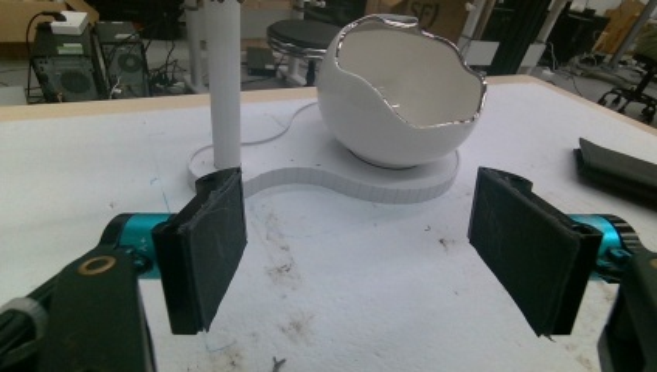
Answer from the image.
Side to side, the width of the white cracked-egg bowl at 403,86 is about 13 centimeters.
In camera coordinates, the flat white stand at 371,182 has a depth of 27 centimeters.
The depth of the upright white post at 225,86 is 22 centimeters.
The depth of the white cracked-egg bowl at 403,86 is 33 centimeters.
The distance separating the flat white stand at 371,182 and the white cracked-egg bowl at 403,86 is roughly 12 centimeters.
